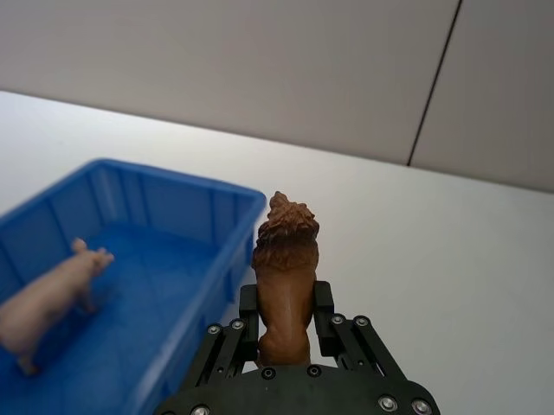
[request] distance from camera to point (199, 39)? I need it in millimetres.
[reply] 500 millimetres
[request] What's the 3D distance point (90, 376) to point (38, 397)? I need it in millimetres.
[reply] 30 millimetres
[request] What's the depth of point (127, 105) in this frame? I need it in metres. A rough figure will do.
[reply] 0.60 metres
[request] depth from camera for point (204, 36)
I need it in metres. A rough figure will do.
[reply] 0.50 metres
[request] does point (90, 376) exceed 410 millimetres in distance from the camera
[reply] nope
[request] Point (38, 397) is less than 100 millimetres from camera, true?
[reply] nope
